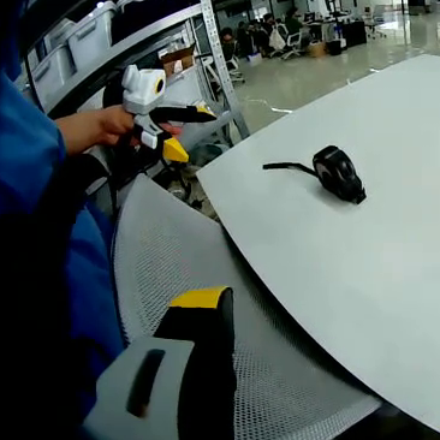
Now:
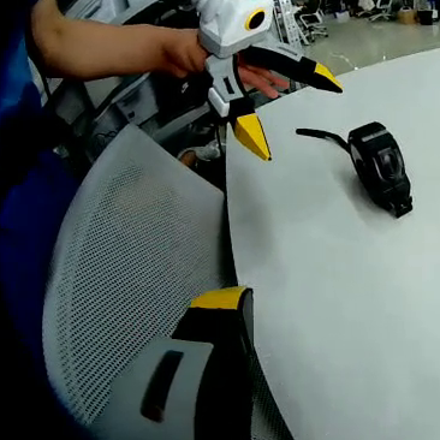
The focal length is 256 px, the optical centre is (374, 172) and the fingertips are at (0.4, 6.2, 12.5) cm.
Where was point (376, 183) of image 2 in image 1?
[340, 183]
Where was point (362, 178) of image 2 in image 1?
[326, 185]
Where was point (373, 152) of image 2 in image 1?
[335, 163]
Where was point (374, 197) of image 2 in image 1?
[338, 194]
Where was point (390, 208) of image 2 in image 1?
[351, 199]
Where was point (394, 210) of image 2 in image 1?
[355, 199]
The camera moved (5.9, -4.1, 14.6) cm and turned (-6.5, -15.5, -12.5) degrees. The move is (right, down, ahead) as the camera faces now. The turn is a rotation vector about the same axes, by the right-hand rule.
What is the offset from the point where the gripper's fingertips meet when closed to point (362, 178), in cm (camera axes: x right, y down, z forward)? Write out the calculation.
In image 1: (326, 185)
Lens distortion: small
With the camera's turn undone = (326, 185) rotated by (6.5, 15.5, 12.5) degrees = (397, 153)
Parallax in x = 397 - 362 = 35 px
Pixels from centre = 397 - 374 = 23 px
Depth = (focal length * move right - pixels from centre * move ahead) / parallax = (256 * 5.9 - 23 * 14.6) / 35 = (1510.4 - 335.8) / 35 = 1174.6 / 35 = 33.6 cm
Right of the camera = (x - centre x) * depth / focal length = (362 - 374) * 33.6 / 256 = -1.6 cm
Down from the camera = (y - centre y) * depth / focal length = (178 - 172) * 33.6 / 256 = 0.8 cm
Offset = (right, down, depth) - fingertips = (-1.6, 0.8, 33.6) - (0.4, 6.2, 12.5) = (-2.0, -5.4, 21.1) cm
If I closed now, would that point be between the fingertips? no
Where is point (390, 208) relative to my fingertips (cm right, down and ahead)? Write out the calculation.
In image 1: (351, 199)
Lens distortion: small
With the camera's turn undone = (351, 199) rotated by (6.5, 15.5, 12.5) degrees = (418, 172)
Parallax in y = 172 - 208 = -36 px
Pixels from centre = 172 - 172 = 0 px
Depth = (focal length * move down - pixels from centre * move ahead) / parallax = (256 * (-4.1) - 0 * 14.6) / (-36) = (-1049.6 - 0) / (-36) = -1049.6 / (-36) = 29.2 cm
Right of the camera = (x - centre x) * depth / focal length = (390 - 374) * 29.2 / 256 = 1.8 cm
Down from the camera = (y - centre y) * depth / focal length = (208 - 172) * 29.2 / 256 = 4.1 cm
Offset = (right, down, depth) - fingertips = (1.8, 4.1, 29.2) - (0.4, 6.2, 12.5) = (1.4, -2.1, 16.7) cm
If I closed now, would that point be between the fingertips? no
